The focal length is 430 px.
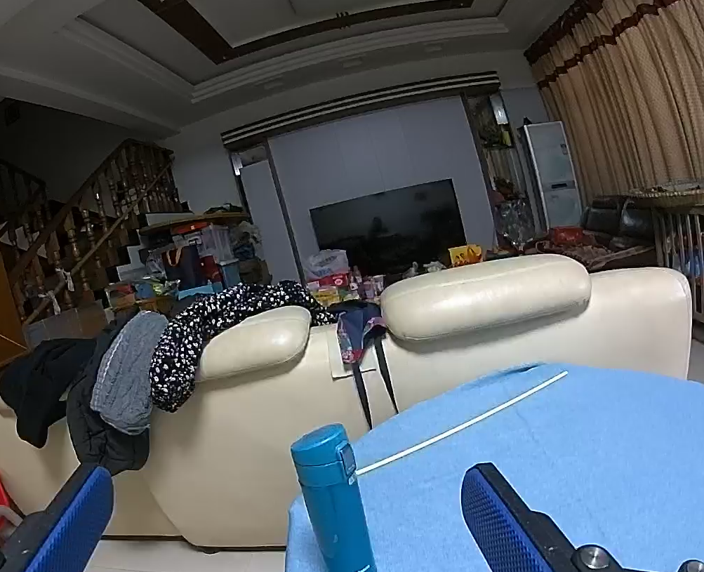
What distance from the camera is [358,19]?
3604mm

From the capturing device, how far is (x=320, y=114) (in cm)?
474.3

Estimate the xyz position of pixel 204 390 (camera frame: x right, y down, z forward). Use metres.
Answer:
(-0.378, 0.267, 1.042)

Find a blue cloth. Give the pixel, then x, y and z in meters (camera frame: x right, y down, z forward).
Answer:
[600, 495], at (0.378, 0.282, 0.501)

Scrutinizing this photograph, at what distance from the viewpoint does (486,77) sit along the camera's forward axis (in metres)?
4.592

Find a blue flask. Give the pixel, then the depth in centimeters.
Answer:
(334, 508), 41.6 centimeters

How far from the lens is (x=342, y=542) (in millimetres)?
424

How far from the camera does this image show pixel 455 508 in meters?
0.567

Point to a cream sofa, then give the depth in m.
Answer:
(425,369), 1.004 m

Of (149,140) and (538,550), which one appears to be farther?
(149,140)

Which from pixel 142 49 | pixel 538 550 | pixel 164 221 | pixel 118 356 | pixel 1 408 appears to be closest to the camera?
pixel 538 550

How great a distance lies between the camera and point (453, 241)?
15.962 ft

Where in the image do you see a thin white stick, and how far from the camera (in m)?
(462, 425), 0.802 m

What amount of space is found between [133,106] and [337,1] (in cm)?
223.7

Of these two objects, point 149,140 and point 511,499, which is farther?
point 149,140

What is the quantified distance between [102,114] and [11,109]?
166.2 centimetres

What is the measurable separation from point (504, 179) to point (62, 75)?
4651 millimetres

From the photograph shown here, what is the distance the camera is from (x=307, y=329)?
1087mm

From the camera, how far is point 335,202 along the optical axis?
4.942 m

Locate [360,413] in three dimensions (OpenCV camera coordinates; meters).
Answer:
(0.025, 0.309, 1.028)

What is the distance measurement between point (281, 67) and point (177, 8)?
1707 mm
